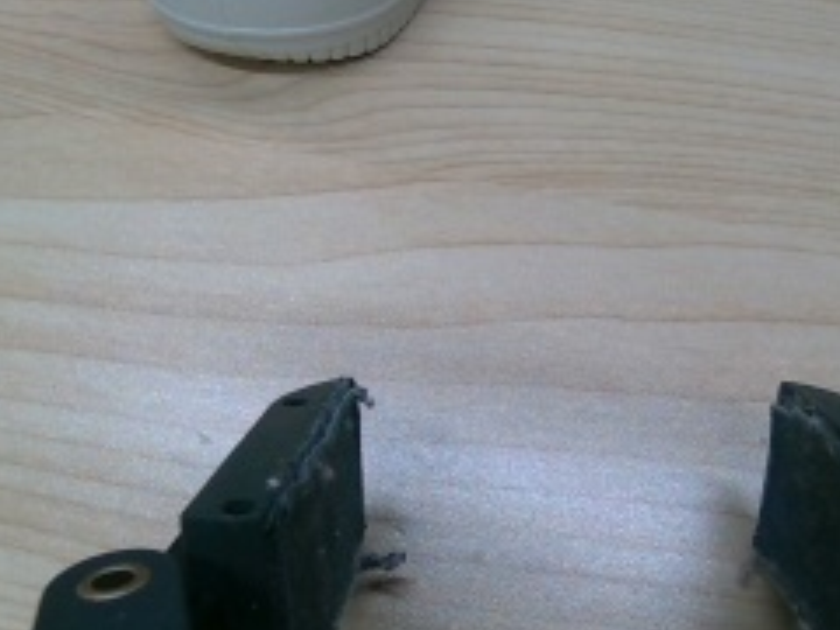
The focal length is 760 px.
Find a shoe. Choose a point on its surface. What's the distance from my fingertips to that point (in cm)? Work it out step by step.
Where the fingertips would meet: pixel (562, 456), depth: about 11.2 cm
Shoe: pixel (320, 29), depth: about 14.8 cm
Ahead = object depth - fingertip depth = 14.8 - 11.2 = 3.6 cm
Right of the fingertips: about -4.5 cm
Down from the fingertips: about -8.2 cm
Total distance = sqrt(ahead^2 + right^2 + down^2) = sqrt(3.6^2 + (-4.5)^2 + (-8.2)^2) = 10.0 cm
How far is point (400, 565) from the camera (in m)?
0.104
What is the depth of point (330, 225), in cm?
13.4
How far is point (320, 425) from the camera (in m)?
0.073
